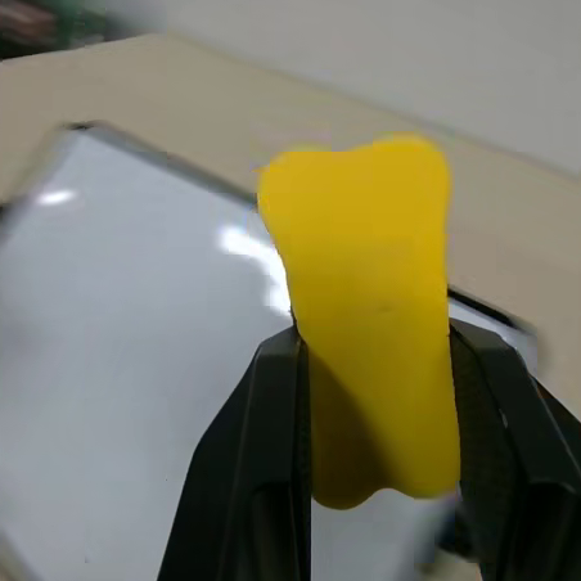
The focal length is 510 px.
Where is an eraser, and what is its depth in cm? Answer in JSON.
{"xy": [370, 310], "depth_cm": 9.1}
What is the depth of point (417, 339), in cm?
8.9
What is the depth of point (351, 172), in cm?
9.7
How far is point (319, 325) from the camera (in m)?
0.091
